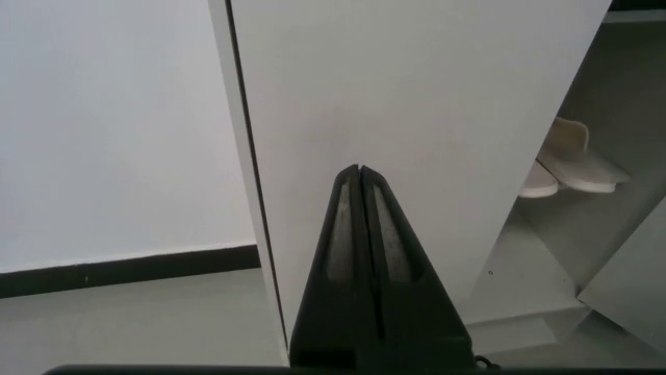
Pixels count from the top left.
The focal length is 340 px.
How much further from the camera does the floor at pixel x=136, y=323 appear to be than pixel x=649, y=185? -> approximately 20.4 cm
Looking at this photo, is pixel x=238, y=290 farther from the camera than pixel x=44, y=17? -> yes
Nearer to camera: pixel x=518, y=296, or pixel x=490, y=40? -> pixel x=490, y=40
Pick the farther one: pixel x=609, y=360 or pixel x=615, y=201. -> pixel x=609, y=360
